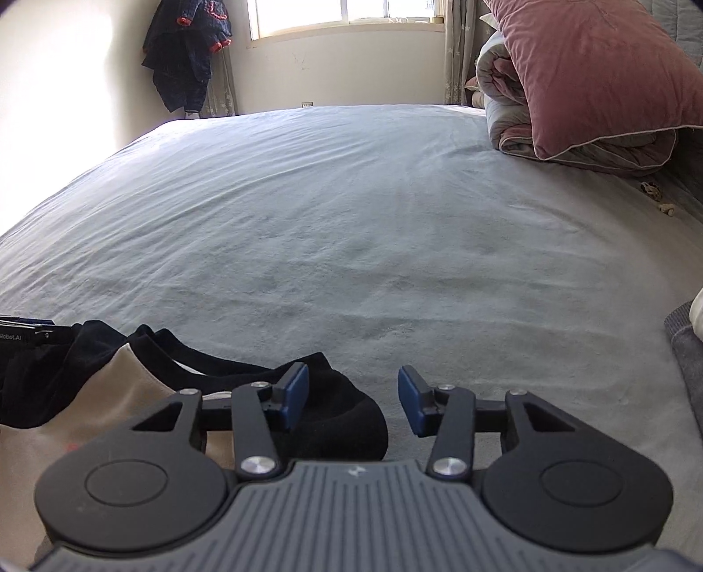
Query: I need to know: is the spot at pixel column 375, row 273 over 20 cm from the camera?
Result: yes
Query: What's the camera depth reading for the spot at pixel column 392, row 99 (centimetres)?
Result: approx. 191.1 cm
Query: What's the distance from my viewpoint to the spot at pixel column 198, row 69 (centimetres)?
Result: approx. 160.9 cm
